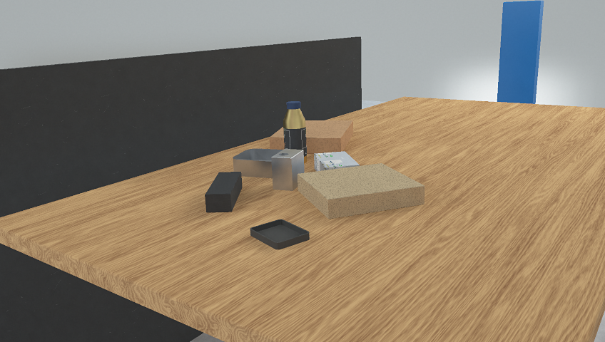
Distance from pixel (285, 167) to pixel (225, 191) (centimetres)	13.5
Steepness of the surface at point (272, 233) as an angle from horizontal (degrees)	0
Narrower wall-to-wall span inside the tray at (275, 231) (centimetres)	5.4
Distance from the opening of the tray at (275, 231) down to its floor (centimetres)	0.8
